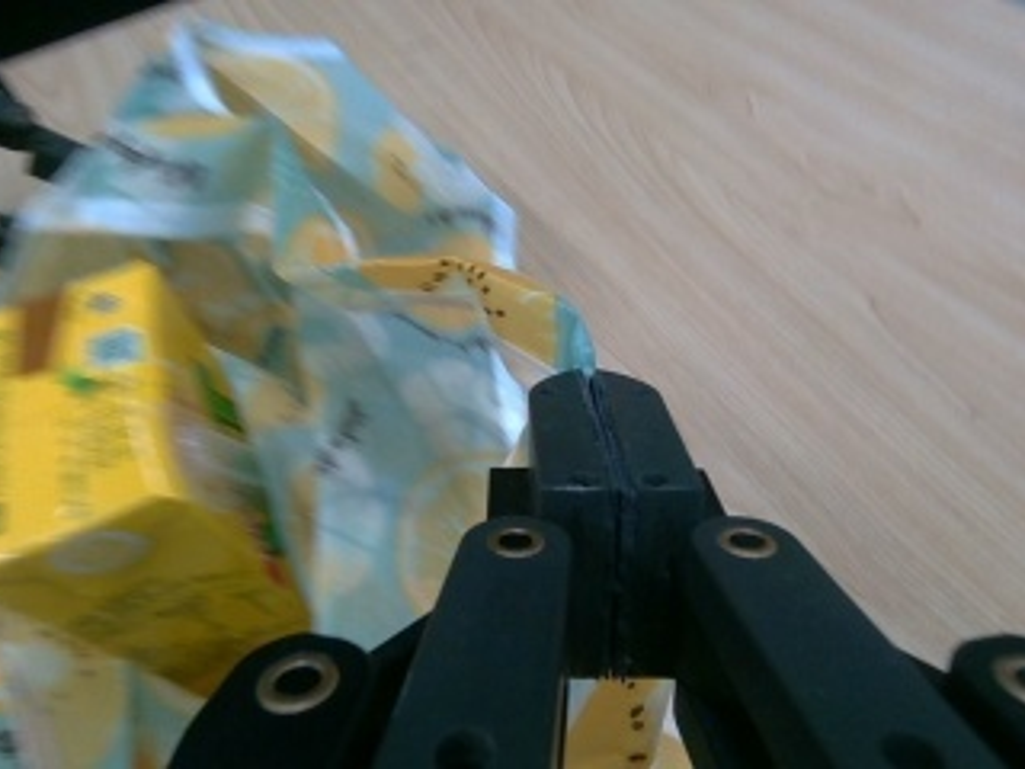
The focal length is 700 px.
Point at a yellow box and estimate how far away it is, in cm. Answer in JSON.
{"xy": [107, 527], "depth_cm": 12.1}
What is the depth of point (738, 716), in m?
0.063
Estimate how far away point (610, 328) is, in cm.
27.5
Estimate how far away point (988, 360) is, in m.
0.255
